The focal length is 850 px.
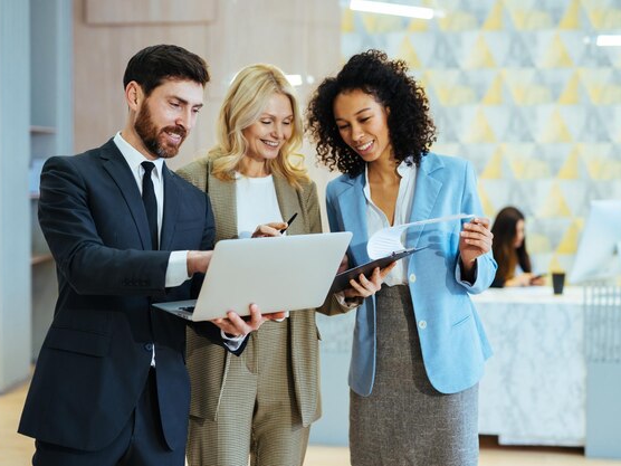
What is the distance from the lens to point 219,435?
7.49 ft

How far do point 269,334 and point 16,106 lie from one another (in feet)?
12.1

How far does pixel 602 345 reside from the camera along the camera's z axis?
13.4 ft

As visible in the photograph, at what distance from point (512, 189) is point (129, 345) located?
489 centimetres

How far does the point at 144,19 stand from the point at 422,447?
13.4 feet

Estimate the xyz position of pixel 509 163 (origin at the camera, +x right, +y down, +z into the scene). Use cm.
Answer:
(148, -51, 630)

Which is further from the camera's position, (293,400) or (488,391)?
(488,391)

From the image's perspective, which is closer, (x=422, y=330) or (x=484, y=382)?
(x=422, y=330)

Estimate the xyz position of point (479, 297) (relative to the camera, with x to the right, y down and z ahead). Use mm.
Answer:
(842, 322, 4226)

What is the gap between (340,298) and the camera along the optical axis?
2249 millimetres

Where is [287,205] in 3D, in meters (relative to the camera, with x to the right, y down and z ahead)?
(-0.06, -0.08, 2.42)

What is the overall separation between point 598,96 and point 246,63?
2.62 meters

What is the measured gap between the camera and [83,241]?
69.3 inches

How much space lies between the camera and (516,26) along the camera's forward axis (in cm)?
622

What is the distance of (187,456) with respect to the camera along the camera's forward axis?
2406mm

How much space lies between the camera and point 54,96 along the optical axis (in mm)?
6082

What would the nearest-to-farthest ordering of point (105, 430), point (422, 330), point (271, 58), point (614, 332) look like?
point (105, 430), point (422, 330), point (614, 332), point (271, 58)

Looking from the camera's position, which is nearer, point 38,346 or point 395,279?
point 395,279

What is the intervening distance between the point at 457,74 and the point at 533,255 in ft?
4.79

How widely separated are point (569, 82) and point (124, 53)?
3.16 metres

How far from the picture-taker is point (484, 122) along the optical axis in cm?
631

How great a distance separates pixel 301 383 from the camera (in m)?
2.32

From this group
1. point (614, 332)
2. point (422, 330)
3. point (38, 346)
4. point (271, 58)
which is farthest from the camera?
point (38, 346)
